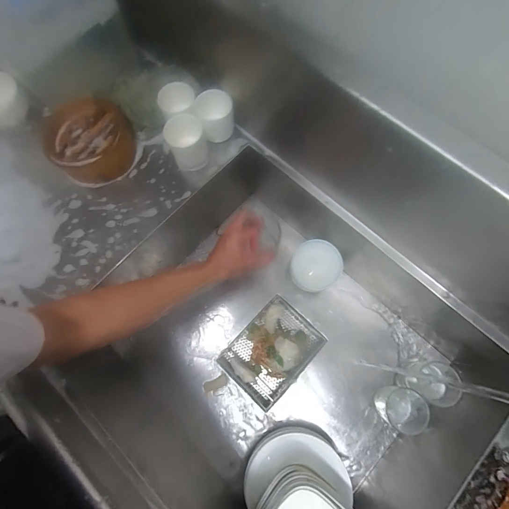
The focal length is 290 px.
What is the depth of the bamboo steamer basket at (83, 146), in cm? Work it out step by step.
Opposite edges: (42, 141), (137, 141)
Physical span ≈ 17.9 cm
Span in pixels = 137 − 42 = 95 px
Distance = focal length × physical span / span in pixels = 290 × 17.9 / 95 = 54.6 cm
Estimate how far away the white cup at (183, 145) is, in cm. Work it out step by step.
Opposite edges: (174, 115), (199, 169)
Physical span ≈ 10.8 cm
Span in pixels = √((199 − 174)² + (169 − 115)²) = 60 px
Distance = focal length × physical span / span in pixels = 290 × 10.8 / 60 = 52.2 cm
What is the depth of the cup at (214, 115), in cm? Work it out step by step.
Opposite edges: (214, 88), (214, 143)
Physical span ≈ 10.1 cm
Span in pixels = 143 − 88 = 55 px
Distance = focal length × physical span / span in pixels = 290 × 10.1 / 55 = 53.3 cm
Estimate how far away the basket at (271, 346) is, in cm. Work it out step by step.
Opposite edges: (304, 317), (239, 386)
Physical span ≈ 22.5 cm
Span in pixels = √((304 − 239)² + (386 − 317)²) = 95 px
Distance = focal length × physical span / span in pixels = 290 × 22.5 / 95 = 68.7 cm
